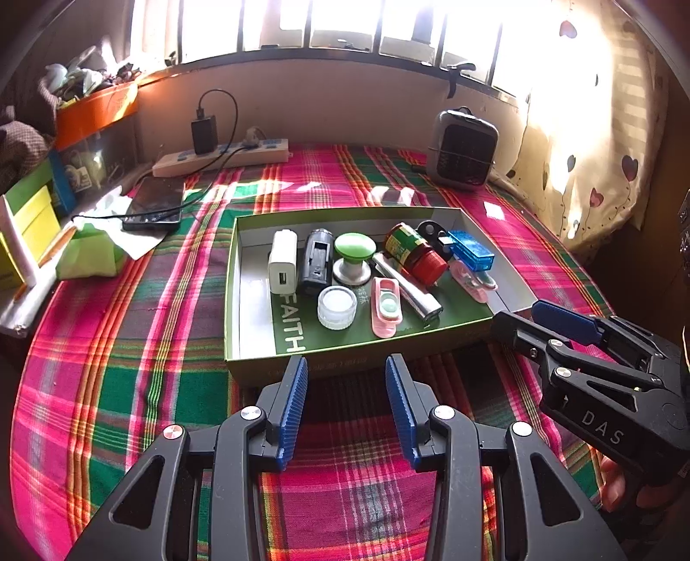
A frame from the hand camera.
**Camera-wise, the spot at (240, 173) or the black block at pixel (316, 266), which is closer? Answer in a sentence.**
In the comparison between the spot at (240, 173) and the black block at pixel (316, 266), the closer to the camera is the black block at pixel (316, 266).

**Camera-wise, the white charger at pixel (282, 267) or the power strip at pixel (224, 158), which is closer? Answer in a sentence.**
In the comparison between the white charger at pixel (282, 267) and the power strip at pixel (224, 158), the closer to the camera is the white charger.

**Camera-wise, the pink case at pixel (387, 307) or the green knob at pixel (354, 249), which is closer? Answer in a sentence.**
In the comparison between the pink case at pixel (387, 307) and the green knob at pixel (354, 249), the closer to the camera is the pink case.

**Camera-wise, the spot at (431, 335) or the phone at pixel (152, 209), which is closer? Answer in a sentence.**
In the comparison between the spot at (431, 335) and the phone at pixel (152, 209), the closer to the camera is the spot at (431, 335).

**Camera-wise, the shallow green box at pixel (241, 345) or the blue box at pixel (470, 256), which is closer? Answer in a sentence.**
In the comparison between the shallow green box at pixel (241, 345) and the blue box at pixel (470, 256), the closer to the camera is the shallow green box.

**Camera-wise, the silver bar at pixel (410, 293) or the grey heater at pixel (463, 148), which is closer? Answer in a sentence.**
In the comparison between the silver bar at pixel (410, 293) and the grey heater at pixel (463, 148), the closer to the camera is the silver bar.

